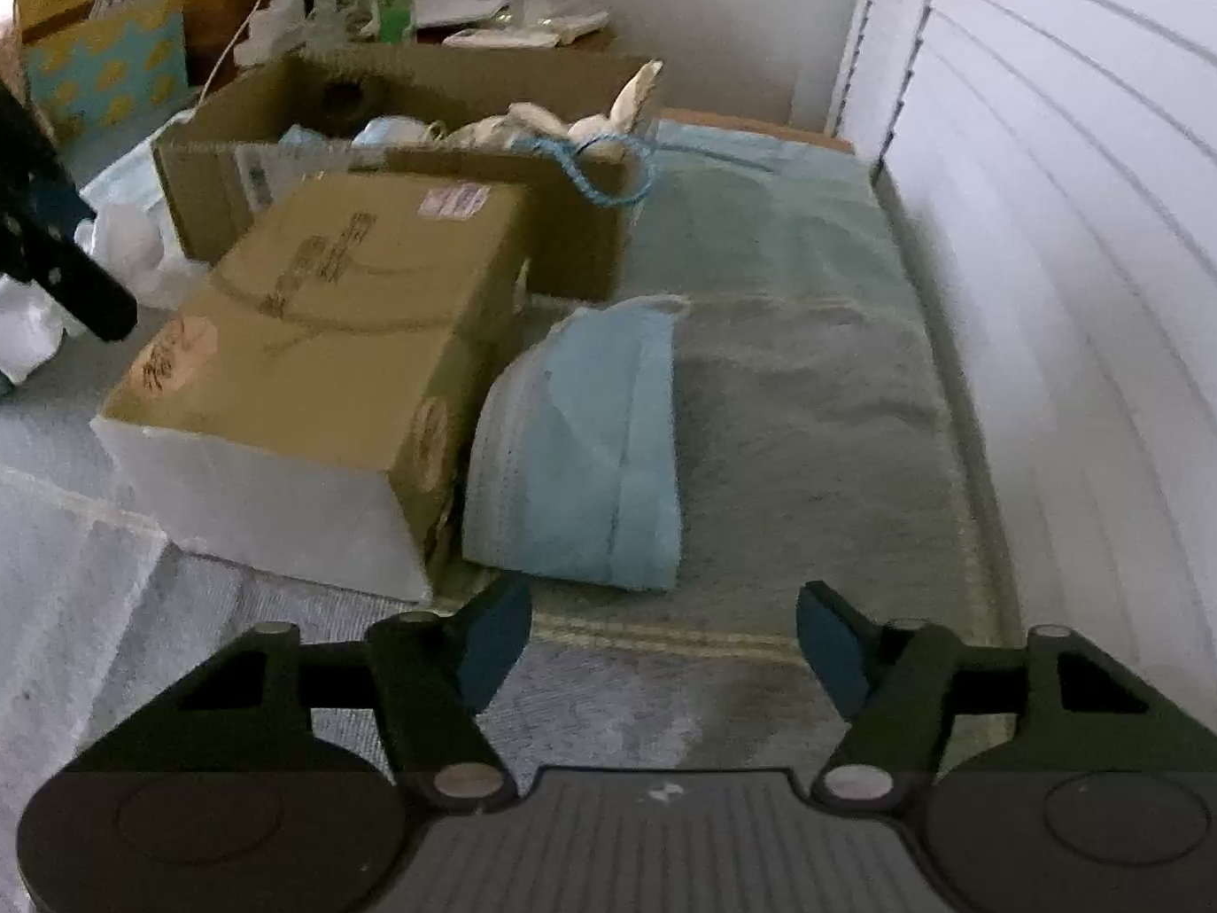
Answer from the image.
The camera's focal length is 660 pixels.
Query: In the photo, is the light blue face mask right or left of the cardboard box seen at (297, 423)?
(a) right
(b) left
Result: (a) right
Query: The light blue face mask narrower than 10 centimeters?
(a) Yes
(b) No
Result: (a) Yes
